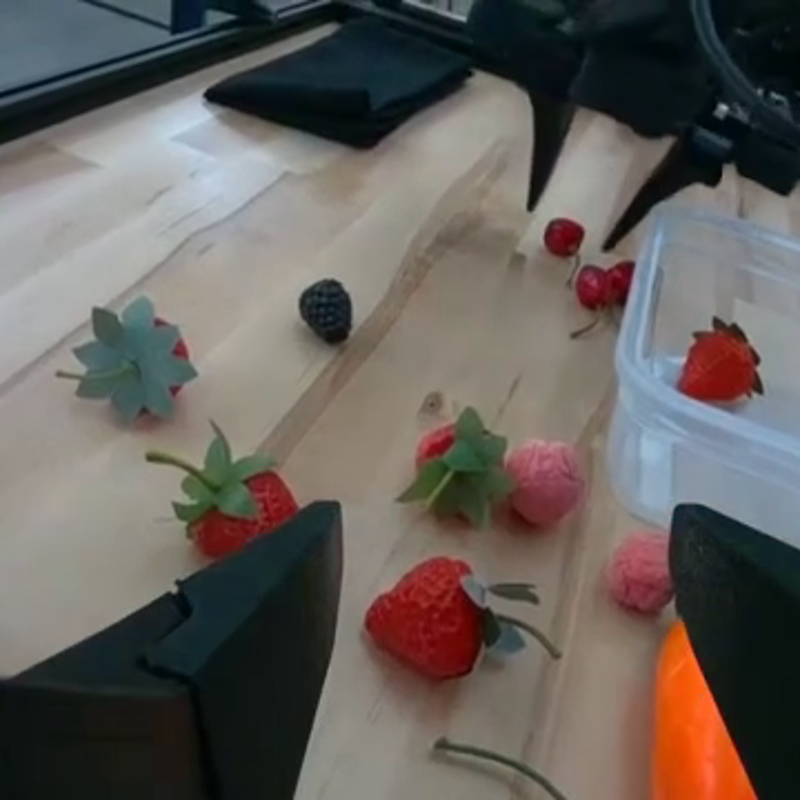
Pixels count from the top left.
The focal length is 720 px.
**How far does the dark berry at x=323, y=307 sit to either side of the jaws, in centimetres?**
left: 6.3 centimetres

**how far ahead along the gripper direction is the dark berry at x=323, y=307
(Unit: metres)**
roughly 0.211 metres

